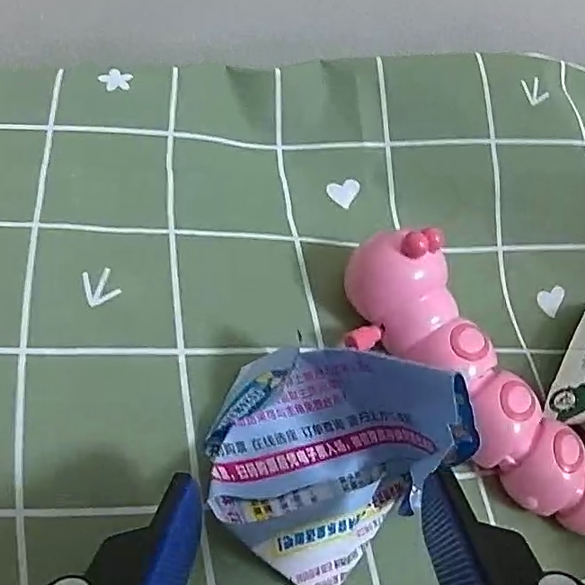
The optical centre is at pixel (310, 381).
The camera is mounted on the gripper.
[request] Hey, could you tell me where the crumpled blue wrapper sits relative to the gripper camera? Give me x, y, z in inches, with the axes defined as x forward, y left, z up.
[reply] (6.0, -0.2, -1.0)
